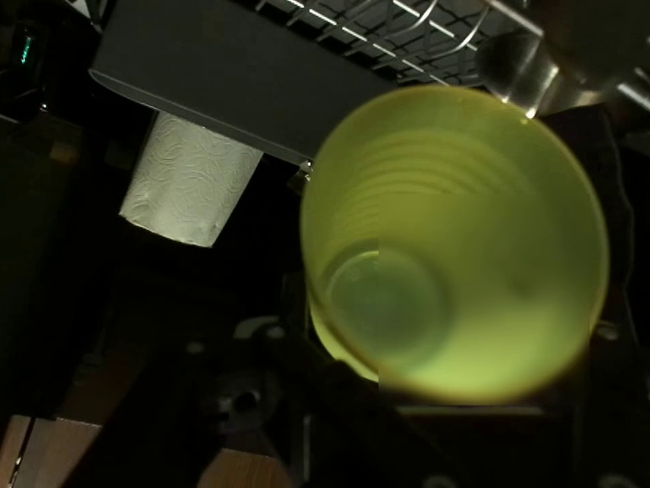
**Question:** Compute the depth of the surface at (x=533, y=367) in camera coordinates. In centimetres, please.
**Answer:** The depth of the surface at (x=533, y=367) is 14.2 centimetres.

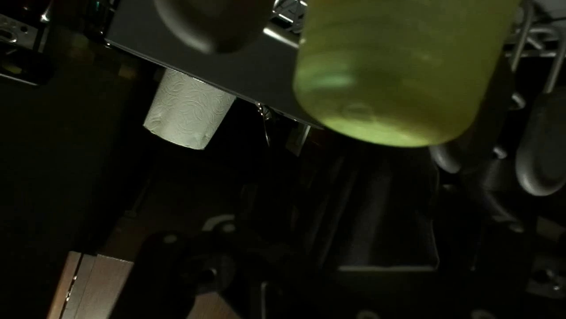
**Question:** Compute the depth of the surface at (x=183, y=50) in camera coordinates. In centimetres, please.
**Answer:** The depth of the surface at (x=183, y=50) is 41.0 centimetres.

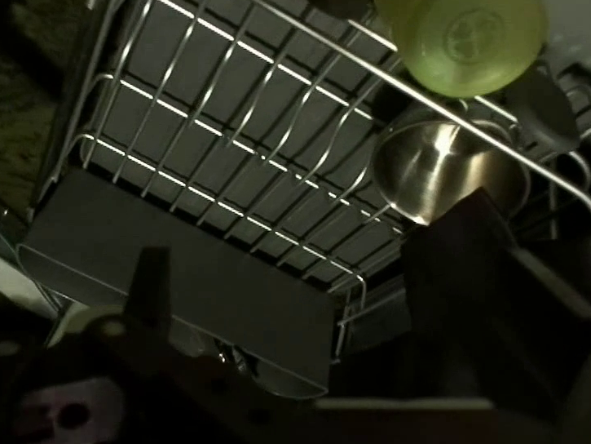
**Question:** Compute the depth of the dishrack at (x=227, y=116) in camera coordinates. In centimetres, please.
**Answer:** The depth of the dishrack at (x=227, y=116) is 47.7 centimetres.

